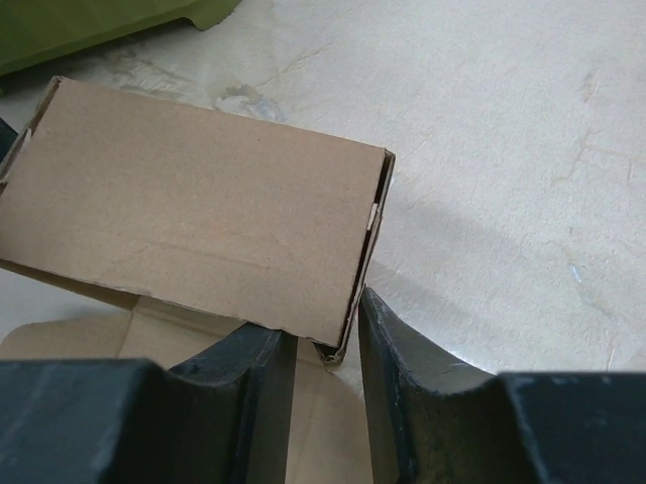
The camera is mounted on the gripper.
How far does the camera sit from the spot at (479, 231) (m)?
It's 0.209 m away.
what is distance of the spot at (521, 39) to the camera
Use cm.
Looks like 24.3 cm.
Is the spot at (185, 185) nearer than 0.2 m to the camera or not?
yes
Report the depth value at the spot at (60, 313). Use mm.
The spot at (60, 313) sits about 208 mm away.
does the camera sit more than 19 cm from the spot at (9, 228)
no
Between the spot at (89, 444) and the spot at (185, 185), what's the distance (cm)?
It's about 9.2 cm.
